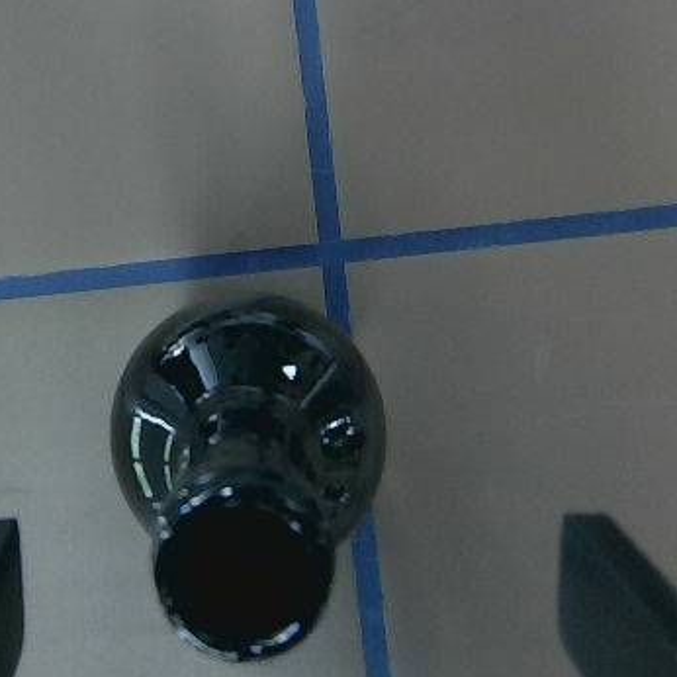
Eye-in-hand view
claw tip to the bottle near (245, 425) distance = 2.7 cm
